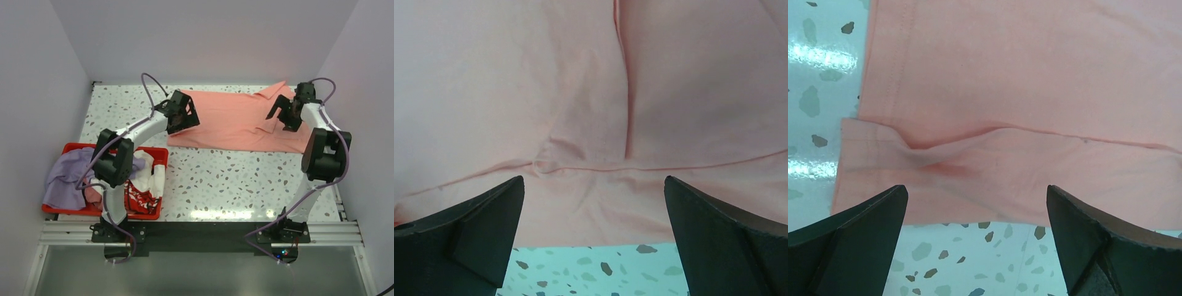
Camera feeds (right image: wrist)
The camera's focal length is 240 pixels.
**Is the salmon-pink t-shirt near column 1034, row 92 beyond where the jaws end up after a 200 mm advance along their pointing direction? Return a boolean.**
False

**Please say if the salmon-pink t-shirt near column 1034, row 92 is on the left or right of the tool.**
Right.

